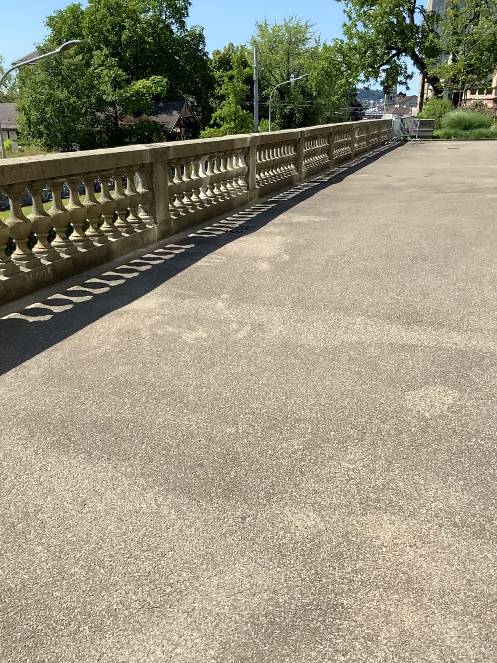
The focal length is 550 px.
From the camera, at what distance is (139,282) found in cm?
497

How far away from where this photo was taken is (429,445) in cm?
260

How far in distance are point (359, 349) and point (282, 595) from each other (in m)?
2.06

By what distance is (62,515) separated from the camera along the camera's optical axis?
2135mm

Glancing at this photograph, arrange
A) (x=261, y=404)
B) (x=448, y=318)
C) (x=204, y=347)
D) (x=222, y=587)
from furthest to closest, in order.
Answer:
(x=448, y=318) > (x=204, y=347) > (x=261, y=404) > (x=222, y=587)

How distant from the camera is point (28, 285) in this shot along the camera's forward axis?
4.86 meters

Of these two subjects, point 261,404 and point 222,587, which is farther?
point 261,404

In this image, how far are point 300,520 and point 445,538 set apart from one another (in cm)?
54

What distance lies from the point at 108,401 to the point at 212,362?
72 centimetres

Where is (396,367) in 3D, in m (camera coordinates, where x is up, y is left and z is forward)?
(-0.27, -0.91, 3.37)

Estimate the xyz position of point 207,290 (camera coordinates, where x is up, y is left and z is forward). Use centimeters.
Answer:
(29, 35, 475)

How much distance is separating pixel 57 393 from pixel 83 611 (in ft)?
4.99

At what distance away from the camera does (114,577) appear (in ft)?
6.08

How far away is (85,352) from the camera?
357cm

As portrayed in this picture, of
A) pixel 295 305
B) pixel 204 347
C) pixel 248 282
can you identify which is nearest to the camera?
pixel 204 347

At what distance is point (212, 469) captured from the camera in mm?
2430

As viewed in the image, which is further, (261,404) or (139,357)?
(139,357)

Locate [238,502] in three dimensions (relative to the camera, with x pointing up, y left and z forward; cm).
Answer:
(-72, 4, 222)

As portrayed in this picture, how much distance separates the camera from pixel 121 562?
75.4 inches

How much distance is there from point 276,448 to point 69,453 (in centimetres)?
95

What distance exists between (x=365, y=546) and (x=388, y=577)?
0.50 feet

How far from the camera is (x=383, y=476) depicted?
2381 millimetres
